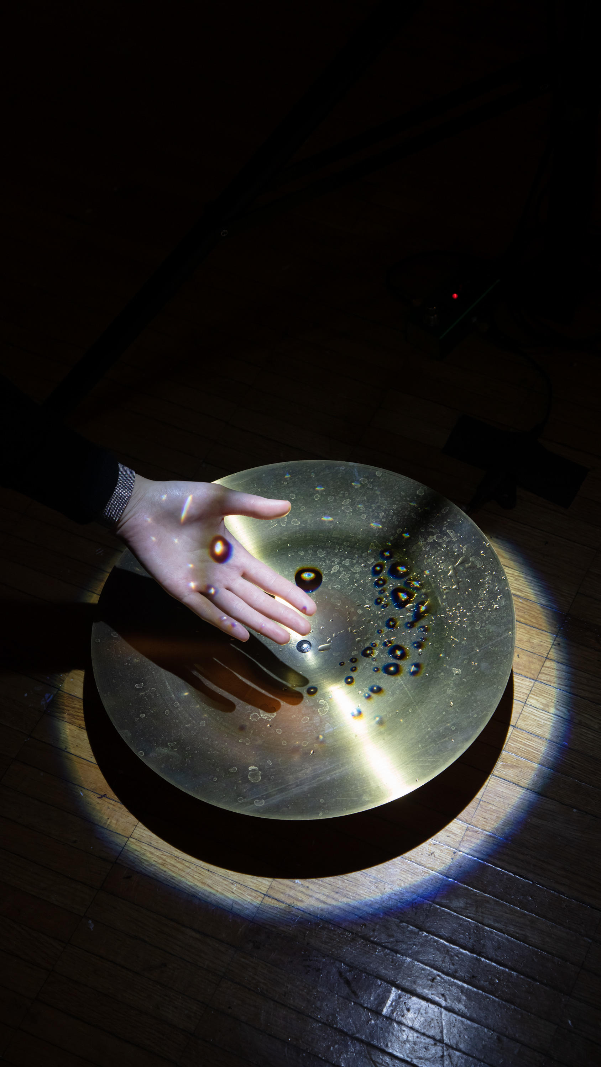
Question: What's the range from the camera to the knitted cuff at pixel (119, 497)?
Answer: 825 mm

Question: What's the depth to pixel (204, 383)?
Answer: 1090 mm

Question: Tell me how far into the scene pixel (223, 754) sits, measured from the camera.
Answer: 767 mm

Question: Give me the range from the camera to pixel (297, 727).
Answer: 777 mm

Question: If I'm looking through this camera, how far away is pixel (408, 369)?
Answer: 1077 mm

